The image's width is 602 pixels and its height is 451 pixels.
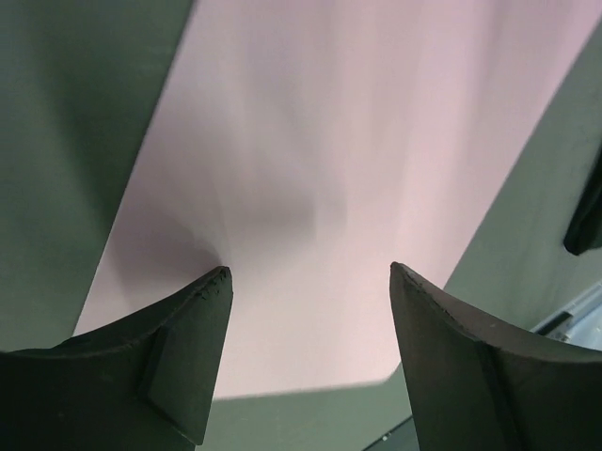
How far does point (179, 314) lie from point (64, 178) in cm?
5.5

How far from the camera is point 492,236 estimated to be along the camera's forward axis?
27.2 centimetres

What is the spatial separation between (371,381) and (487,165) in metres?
0.17

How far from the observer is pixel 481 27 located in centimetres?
17.5

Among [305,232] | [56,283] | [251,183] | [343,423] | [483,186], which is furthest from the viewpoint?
[343,423]

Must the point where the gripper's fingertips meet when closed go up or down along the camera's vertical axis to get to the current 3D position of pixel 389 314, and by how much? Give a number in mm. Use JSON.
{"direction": "down", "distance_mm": 38}

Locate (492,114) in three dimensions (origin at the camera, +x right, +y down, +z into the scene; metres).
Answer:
(0.107, -0.064, 0.208)

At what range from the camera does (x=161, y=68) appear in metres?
0.11

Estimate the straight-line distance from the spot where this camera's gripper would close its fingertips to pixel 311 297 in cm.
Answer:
4.3

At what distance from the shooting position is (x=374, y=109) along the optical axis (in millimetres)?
160

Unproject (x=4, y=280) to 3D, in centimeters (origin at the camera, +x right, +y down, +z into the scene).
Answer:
(-9.1, 1.6, 10.9)

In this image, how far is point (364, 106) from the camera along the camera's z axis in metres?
0.16

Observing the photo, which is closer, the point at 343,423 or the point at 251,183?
the point at 251,183

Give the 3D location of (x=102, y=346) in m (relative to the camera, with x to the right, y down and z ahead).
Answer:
(-0.039, 0.023, 0.069)

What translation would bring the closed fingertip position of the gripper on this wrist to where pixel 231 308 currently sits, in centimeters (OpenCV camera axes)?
(-3.2, 1.5, 0.3)

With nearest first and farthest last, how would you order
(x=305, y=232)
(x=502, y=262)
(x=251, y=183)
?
1. (x=251, y=183)
2. (x=305, y=232)
3. (x=502, y=262)

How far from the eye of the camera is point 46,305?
0.12 metres

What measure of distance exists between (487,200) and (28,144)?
24.6cm

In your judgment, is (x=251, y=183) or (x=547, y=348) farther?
(x=251, y=183)

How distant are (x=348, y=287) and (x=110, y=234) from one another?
12.3cm

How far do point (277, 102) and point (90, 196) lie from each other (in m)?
0.07

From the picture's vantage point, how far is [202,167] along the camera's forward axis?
0.13 meters

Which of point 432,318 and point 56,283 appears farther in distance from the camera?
point 56,283

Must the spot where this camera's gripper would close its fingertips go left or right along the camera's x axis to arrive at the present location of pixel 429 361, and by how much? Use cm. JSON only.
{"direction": "right", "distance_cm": 3.3}

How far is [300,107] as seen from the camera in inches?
5.51

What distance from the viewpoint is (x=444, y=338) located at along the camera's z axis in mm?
88

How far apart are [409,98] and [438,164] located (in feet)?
0.16
